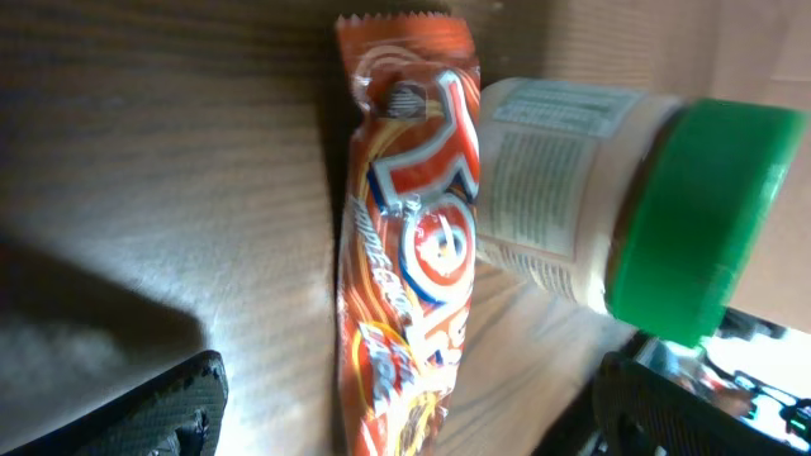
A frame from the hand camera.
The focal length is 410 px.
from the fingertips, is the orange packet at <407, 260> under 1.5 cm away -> no
